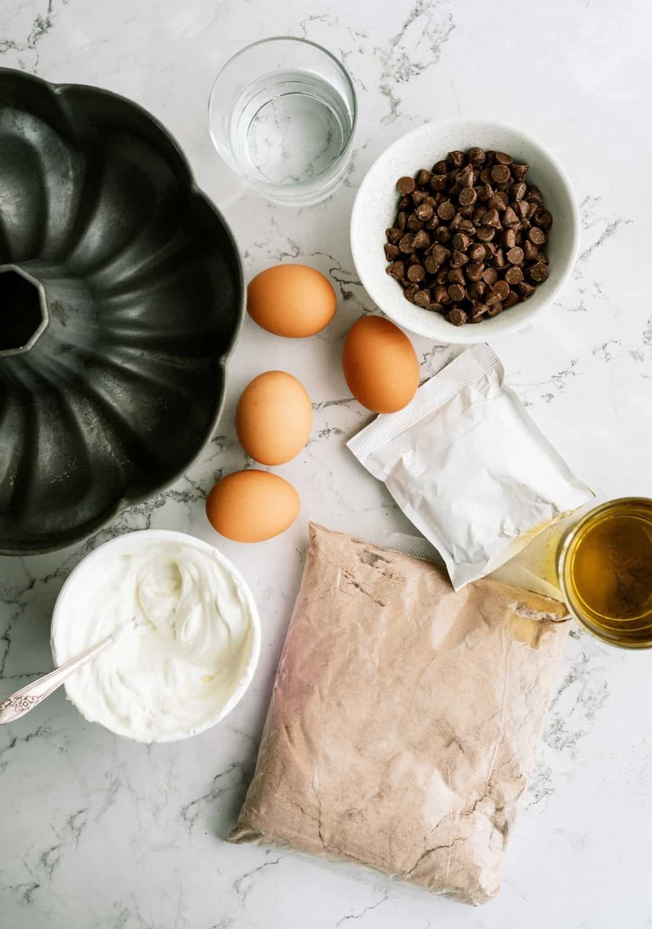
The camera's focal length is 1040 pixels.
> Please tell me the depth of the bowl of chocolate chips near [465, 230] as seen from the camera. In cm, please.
57.8 cm
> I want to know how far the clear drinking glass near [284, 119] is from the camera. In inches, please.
24.4 in
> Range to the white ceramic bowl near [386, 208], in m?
0.591 m
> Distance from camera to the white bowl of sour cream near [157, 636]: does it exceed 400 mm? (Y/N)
Y
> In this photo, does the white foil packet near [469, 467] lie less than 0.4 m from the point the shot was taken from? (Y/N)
N
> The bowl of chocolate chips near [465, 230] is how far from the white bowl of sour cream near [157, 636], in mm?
289 mm
